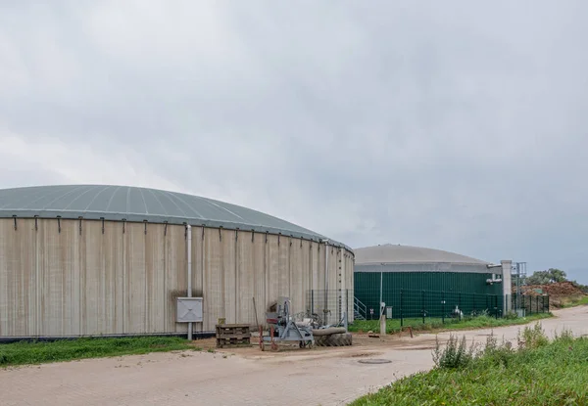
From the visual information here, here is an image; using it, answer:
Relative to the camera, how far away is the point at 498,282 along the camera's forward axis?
4131 cm

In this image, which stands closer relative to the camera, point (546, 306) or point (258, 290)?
point (258, 290)

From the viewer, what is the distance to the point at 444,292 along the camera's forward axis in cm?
3800

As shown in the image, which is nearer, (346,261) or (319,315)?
(319,315)

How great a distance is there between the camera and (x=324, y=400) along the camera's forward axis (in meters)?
10.8

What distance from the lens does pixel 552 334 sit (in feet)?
80.8

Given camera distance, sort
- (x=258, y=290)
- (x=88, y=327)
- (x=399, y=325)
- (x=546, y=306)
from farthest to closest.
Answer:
1. (x=546, y=306)
2. (x=399, y=325)
3. (x=258, y=290)
4. (x=88, y=327)

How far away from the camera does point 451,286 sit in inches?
1540

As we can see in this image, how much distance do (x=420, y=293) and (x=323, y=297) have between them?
12.7 metres

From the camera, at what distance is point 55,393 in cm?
1191

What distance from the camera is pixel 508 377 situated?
10391 mm

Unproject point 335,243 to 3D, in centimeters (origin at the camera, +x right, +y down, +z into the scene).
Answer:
(215, 207, 2925)

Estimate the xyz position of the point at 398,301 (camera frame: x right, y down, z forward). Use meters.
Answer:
(6.75, 6.40, 36.66)

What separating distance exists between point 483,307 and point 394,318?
26.3 ft

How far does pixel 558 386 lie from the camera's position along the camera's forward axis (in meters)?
9.22

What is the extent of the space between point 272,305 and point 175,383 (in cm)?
1125

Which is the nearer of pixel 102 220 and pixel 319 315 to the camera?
pixel 102 220

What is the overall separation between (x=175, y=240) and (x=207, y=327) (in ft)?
12.0

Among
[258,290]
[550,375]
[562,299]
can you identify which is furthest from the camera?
[562,299]

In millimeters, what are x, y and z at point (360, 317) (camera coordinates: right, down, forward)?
(4196, 7273, 35938)

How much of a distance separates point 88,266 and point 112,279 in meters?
0.94

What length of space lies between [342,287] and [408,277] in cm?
1033

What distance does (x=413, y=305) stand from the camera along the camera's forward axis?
36.3 metres
